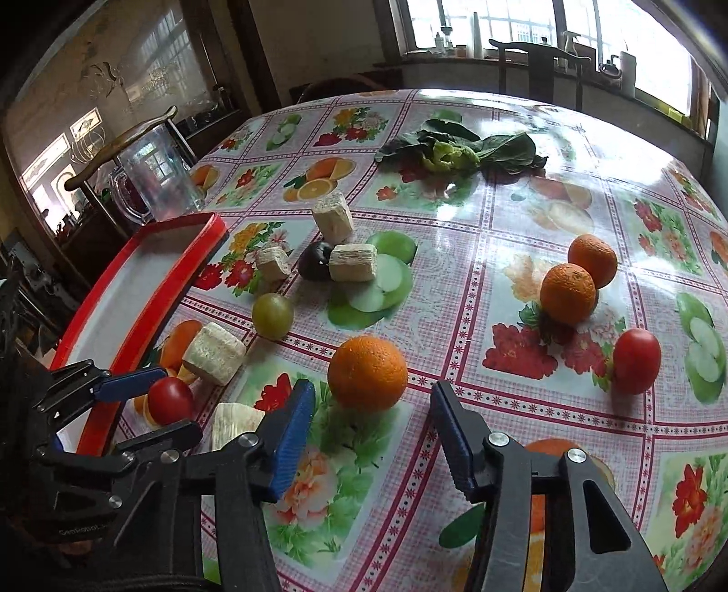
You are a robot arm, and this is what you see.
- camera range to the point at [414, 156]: 256 mm.
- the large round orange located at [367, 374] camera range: 110 mm.
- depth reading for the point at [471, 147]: 246 mm.
